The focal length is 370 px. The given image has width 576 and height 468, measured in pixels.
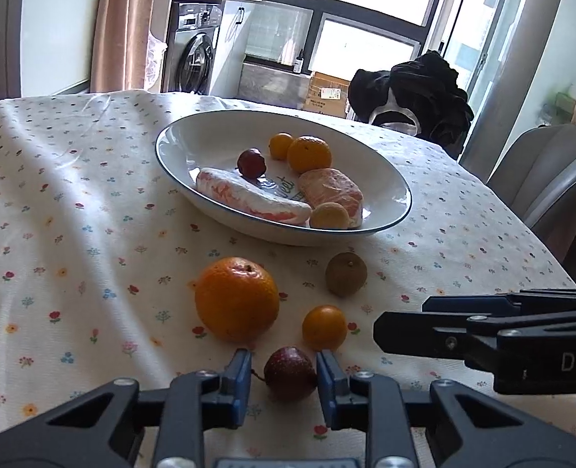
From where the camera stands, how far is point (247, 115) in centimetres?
36.3

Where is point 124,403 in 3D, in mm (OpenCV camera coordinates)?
(-39, 39, 76)

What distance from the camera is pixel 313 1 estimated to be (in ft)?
7.823

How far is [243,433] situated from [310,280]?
0.113 meters

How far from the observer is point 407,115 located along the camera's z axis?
1184 millimetres

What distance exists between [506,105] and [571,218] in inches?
18.04

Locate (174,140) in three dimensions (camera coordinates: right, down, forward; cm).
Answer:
(-9.3, -7.8, 29.0)

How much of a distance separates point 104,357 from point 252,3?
2740 millimetres

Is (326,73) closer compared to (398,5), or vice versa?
(398,5)

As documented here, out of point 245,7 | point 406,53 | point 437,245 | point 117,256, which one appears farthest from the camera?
point 406,53

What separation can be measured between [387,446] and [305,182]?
0.267 m

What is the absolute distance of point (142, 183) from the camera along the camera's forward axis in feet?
0.942

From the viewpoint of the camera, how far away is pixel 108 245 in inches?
8.42

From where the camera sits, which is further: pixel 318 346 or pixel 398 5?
pixel 398 5

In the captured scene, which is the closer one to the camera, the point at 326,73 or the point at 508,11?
the point at 508,11

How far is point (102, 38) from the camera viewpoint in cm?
95.7

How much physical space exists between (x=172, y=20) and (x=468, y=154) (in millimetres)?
1341

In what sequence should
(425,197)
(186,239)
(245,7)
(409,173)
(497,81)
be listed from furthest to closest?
(245,7)
(497,81)
(409,173)
(425,197)
(186,239)

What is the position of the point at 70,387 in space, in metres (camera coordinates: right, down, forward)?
(-0.100, 0.068, 0.138)

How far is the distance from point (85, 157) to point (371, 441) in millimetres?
333

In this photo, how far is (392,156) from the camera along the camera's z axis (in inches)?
18.46

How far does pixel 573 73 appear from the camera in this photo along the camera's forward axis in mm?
981

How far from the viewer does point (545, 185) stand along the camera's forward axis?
3.190 ft
